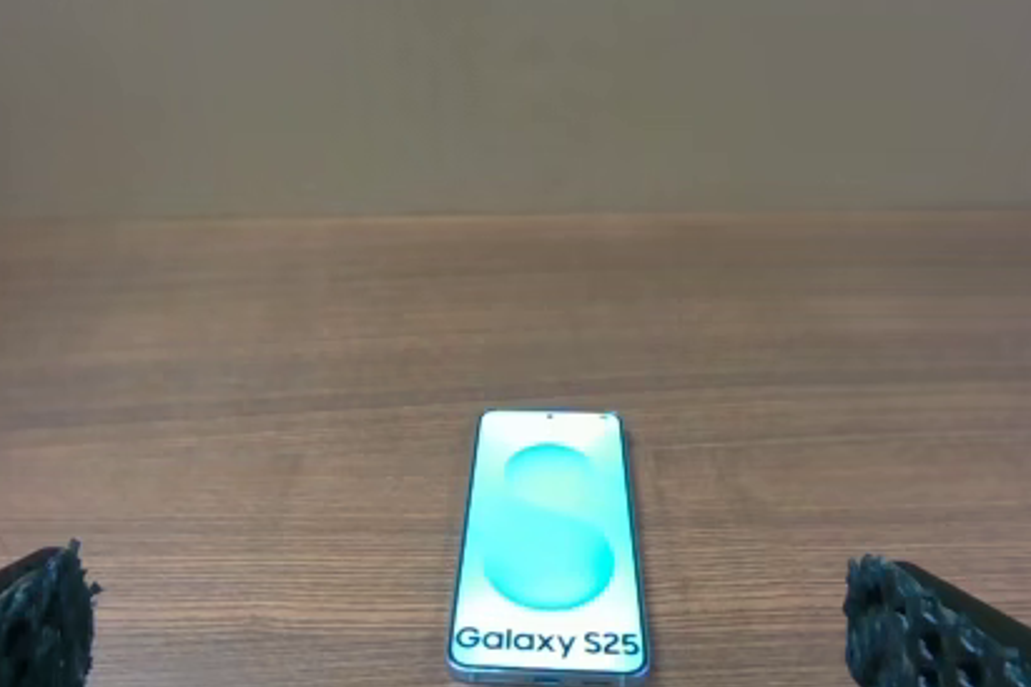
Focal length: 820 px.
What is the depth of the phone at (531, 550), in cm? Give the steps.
Real span ≈ 6.8 cm
Opposite edges: (462, 550), (635, 550)
Span in pixels = 635 - 462 = 173 px
Depth = focal length × real span / span in pixels = 820 × 6.8 / 173 = 32.2 cm
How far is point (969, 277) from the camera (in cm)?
52.5
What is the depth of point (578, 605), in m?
0.296
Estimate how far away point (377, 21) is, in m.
0.556
